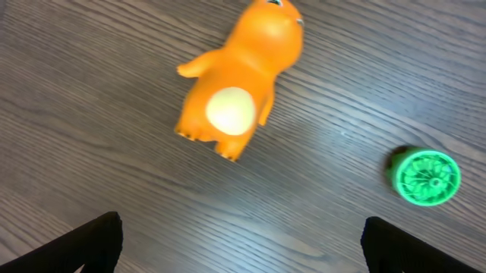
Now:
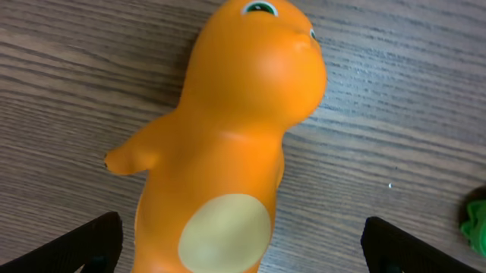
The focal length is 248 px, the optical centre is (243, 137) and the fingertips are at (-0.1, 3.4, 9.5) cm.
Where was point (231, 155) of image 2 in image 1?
[245, 70]
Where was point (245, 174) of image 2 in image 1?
[249, 81]
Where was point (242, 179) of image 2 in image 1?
[246, 83]
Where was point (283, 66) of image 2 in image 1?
[279, 29]
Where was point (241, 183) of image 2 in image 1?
[245, 85]
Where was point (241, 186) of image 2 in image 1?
[245, 86]
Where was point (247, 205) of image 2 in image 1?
[246, 96]
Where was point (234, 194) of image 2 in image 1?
[240, 88]
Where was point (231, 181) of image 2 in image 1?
[240, 82]
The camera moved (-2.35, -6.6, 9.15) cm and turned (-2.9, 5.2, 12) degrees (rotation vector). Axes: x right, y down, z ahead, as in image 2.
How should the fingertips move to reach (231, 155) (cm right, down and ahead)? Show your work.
Same point in image 1: (245, 70)
Lens distortion: small
Corrected for the turn = (245, 70) rotated by (2.9, -5.2, -12) degrees = (207, 59)
Disparity in y = 59 - 155 = -96 px
Pixels from centre = 59 - 137 = -78 px
Depth = (focal length * move down - pixels from centre * move ahead) / disparity = (248 * (-6.6) - (-78) * 9.15) / (-96) = (-1636.8 - (-713.7)) / (-96) = -923.1 / (-96) = 9.6 cm
Right of the camera = (x - centre x) * depth / focal length = (231 - 243) * 9.6 / 248 = -0.5 cm
Down from the camera = (y - centre y) * depth / focal length = (155 - 137) * 9.6 / 248 = 0.7 cm
From the fingertips = (right, down, depth) - fingertips = (-0.5, 0.7, 9.6) - (-0.1, 3.4, 9.5) = (-0.4, -2.7, 0.1) cm
Would closing now pinch that exact spot? no
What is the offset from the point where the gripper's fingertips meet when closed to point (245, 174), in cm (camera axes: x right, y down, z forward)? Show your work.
Same point in image 1: (249, 81)
Lens distortion: small
Corrected for the turn = (249, 81) rotated by (2.9, -5.2, -12) degrees = (213, 70)
Disparity in y = 70 - 174 = -104 px
Pixels from centre = 70 - 137 = -67 px
Depth = (focal length * move down - pixels from centre * move ahead) / disparity = (248 * (-6.6) - (-67) * 9.15) / (-104) = (-1636.8 - (-613.05)) / (-104) = -1023.75 / (-104) = 9.8 cm
Right of the camera = (x - centre x) * depth / focal length = (245 - 243) * 9.8 / 248 = 0.1 cm
Down from the camera = (y - centre y) * depth / focal length = (174 - 137) * 9.8 / 248 = 1.5 cm
From the fingertips = (right, down, depth) - fingertips = (0.1, 1.5, 9.8) - (-0.1, 3.4, 9.5) = (0.2, -1.9, 0.3) cm
Would closing now pinch that exact spot? maybe
